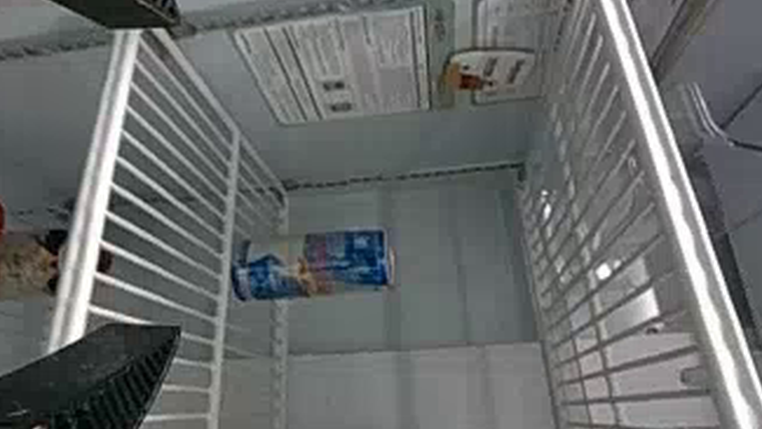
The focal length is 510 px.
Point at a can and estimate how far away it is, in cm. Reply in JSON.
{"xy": [320, 263], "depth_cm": 41.2}
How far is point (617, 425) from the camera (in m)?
0.33
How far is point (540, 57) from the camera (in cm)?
40.6
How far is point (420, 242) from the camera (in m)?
0.59
